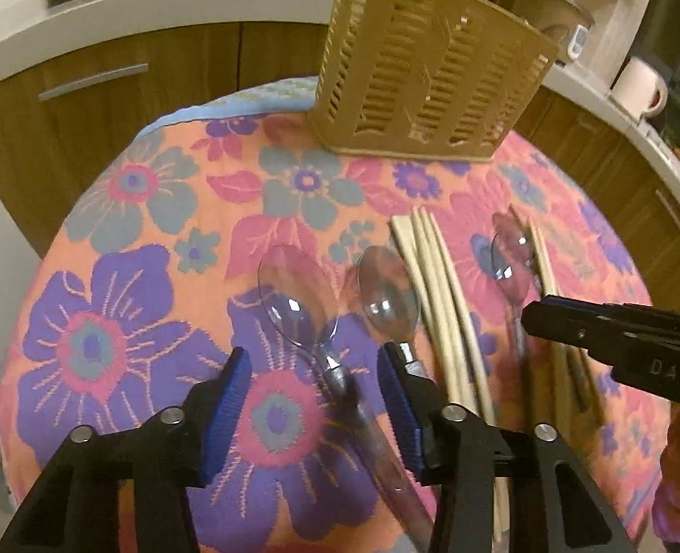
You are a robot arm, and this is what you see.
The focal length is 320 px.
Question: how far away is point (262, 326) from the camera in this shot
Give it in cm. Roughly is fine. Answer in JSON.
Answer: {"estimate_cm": 14}

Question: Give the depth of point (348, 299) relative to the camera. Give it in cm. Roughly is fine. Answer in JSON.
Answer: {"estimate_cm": 16}

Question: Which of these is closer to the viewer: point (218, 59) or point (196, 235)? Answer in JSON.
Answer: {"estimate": "point (196, 235)"}

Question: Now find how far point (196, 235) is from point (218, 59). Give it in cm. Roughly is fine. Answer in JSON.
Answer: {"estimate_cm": 26}

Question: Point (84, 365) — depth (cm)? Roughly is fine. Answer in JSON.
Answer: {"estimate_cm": 11}

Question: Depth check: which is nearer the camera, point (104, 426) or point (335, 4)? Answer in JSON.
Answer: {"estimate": "point (104, 426)"}

